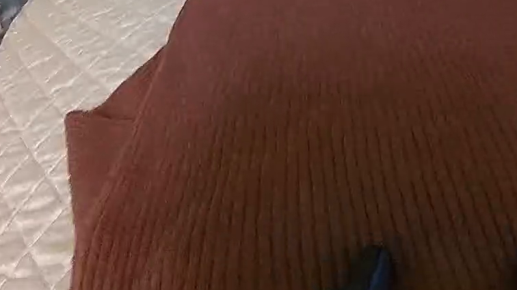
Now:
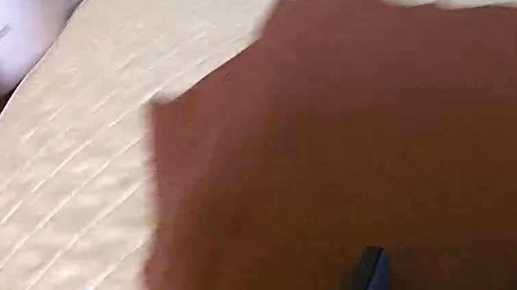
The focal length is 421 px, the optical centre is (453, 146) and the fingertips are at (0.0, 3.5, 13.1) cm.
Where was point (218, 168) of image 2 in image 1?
[144, 177]
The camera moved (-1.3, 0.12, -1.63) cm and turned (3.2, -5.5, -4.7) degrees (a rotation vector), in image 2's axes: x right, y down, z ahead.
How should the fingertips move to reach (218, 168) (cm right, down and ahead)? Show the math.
Same point in image 1: (144, 177)
Lens distortion: too large to triangulate
Depth by eye ≈ 14.7 cm
Right of the camera ≈ -9.2 cm
Down from the camera ≈ 0.8 cm
Offset = (right, down, depth) - fingertips = (-9.2, 0.8, 14.7) - (0.0, 3.5, 13.1) = (-9.2, -2.7, 1.6) cm
Would closing now pinch that exact spot? no
